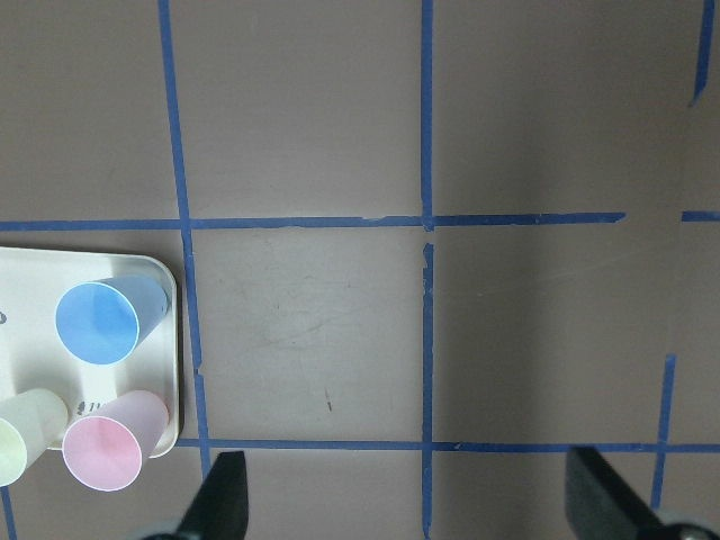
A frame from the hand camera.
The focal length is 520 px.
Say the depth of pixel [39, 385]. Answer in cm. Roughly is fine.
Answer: 56
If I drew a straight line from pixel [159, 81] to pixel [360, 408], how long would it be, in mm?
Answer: 379
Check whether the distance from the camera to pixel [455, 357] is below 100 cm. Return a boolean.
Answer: True
